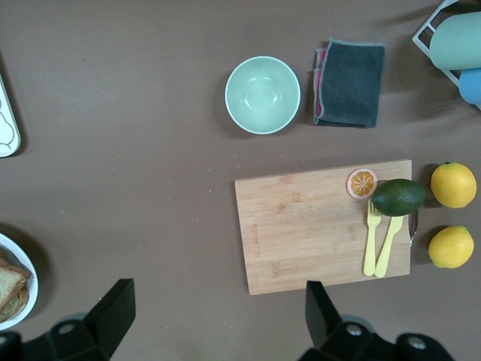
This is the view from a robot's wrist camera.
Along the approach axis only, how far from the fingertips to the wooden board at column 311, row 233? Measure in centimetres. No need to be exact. 39 cm
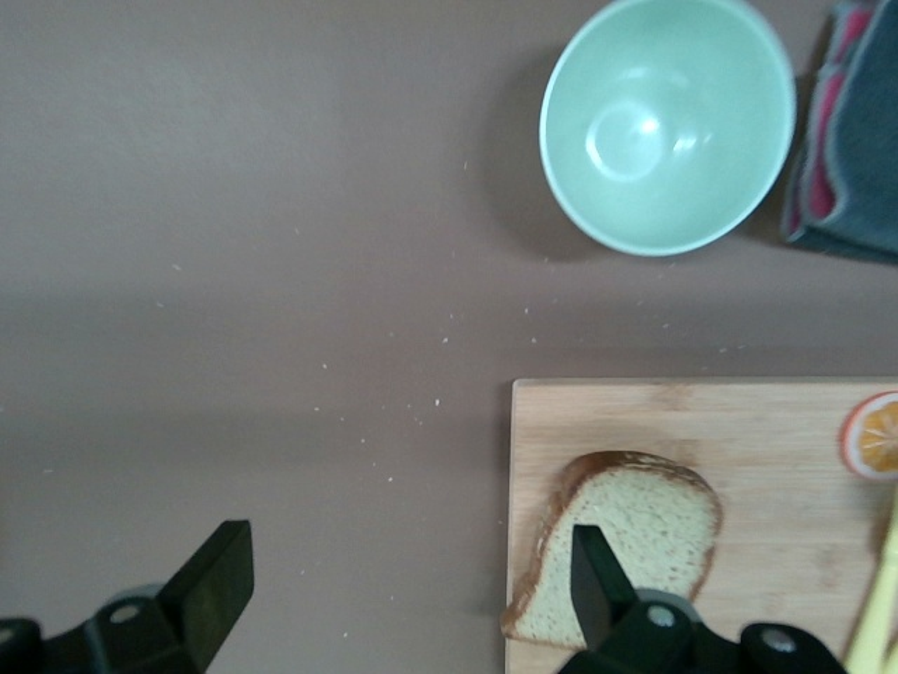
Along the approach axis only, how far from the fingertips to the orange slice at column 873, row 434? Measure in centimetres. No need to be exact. 16 cm
